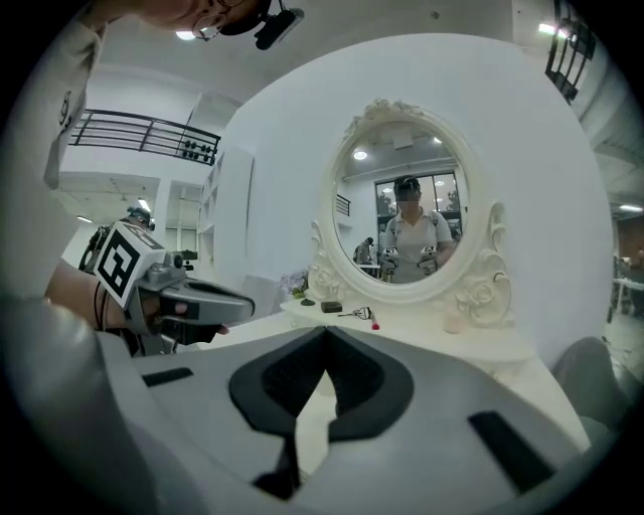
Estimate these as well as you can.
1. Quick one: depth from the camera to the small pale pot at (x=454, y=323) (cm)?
Close to 27.9 cm.
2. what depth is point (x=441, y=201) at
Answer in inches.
Roughly 14.6 in from the viewpoint.
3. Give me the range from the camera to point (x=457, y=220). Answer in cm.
Looks like 34.1 cm.
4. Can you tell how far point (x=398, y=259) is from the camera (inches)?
That's 17.6 in.
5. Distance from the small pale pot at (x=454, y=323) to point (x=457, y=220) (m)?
Roughly 0.274 m.
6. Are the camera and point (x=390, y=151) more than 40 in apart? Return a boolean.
false
